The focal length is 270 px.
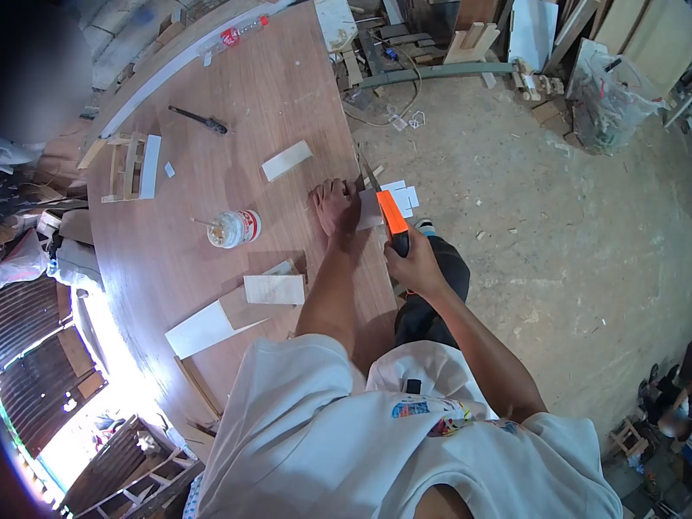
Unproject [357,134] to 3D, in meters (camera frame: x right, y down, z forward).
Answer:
(0.046, -0.650, 1.276)

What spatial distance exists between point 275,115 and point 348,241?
0.377 m

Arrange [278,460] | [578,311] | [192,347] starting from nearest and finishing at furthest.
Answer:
[278,460]
[192,347]
[578,311]

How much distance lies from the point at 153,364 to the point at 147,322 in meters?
0.208

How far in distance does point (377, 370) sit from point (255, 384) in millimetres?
313

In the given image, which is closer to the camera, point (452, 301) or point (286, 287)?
point (452, 301)

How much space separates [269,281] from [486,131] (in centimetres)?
126.8

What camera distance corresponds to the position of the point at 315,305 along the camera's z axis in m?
0.360

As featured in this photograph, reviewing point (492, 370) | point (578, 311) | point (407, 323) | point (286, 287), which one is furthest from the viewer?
point (578, 311)

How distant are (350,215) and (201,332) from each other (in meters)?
0.573

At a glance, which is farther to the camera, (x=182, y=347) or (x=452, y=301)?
(x=182, y=347)

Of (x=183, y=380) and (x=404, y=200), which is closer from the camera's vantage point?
(x=404, y=200)

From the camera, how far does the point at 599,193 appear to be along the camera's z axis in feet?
3.425

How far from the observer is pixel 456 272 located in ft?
2.229

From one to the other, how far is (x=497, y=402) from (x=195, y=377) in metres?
0.944

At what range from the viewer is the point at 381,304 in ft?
2.023

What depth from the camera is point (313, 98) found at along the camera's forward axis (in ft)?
1.798

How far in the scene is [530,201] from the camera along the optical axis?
116.9cm

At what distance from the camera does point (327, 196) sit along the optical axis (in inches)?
21.03

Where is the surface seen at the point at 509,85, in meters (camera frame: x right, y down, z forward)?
(0.851, -0.987, 1.025)

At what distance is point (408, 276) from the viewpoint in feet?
1.199

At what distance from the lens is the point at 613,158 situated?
36.95 inches

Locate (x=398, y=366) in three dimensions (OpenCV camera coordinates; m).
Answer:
(0.094, 0.197, 0.456)
